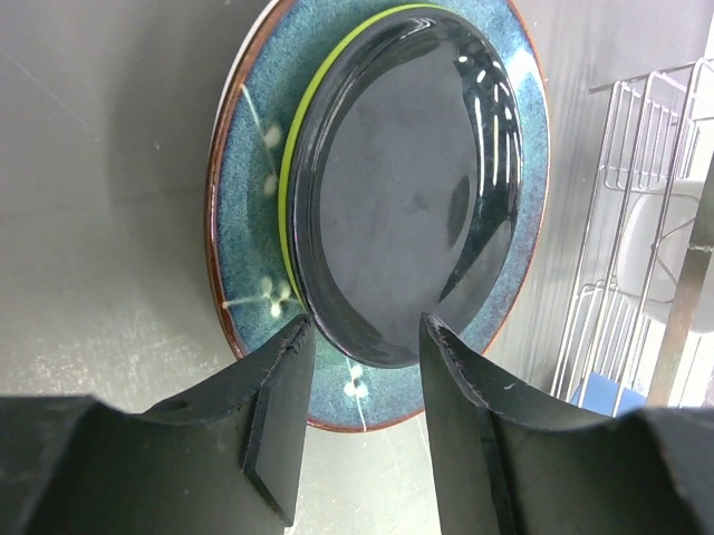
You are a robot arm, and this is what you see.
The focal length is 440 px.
How far off is the lime-rimmed dark plate at pixel x=408, y=190 from whoever took this picture?
A. 10 cm
B. 20 cm
Answer: B.
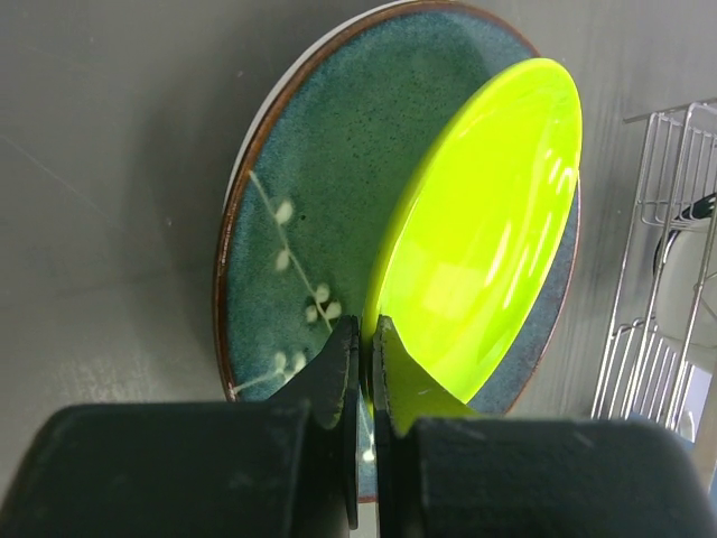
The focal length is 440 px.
How far off is the lime-green plate at pixel x=483, y=224 from whoever took this picture?
A. 20 cm
B. 8 cm
C. 31 cm
D. 12 cm
Answer: A.
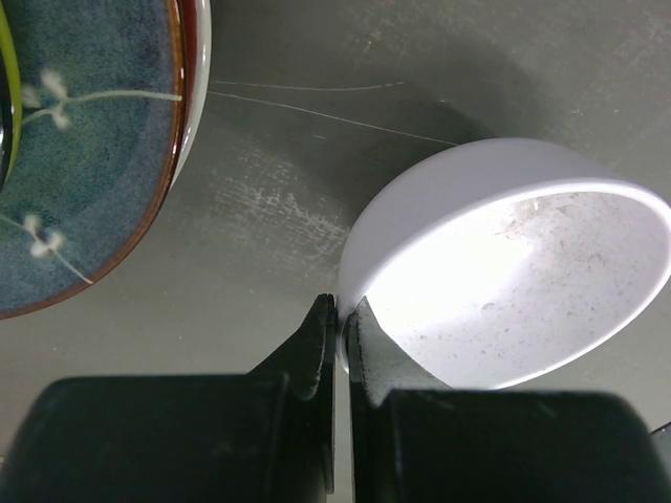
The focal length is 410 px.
How far off is the point at x=51, y=129 from whoever took this picture?
A. 8 cm
B. 12 cm
C. 4 cm
D. 6 cm
Answer: B.
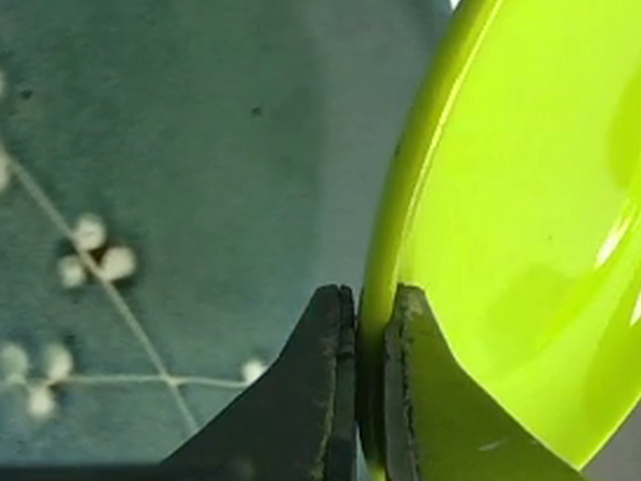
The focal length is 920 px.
How far off is the lime-green plate at pixel x=613, y=95 from whoever took this picture?
A. 19 cm
B. 86 cm
C. 41 cm
Answer: A.
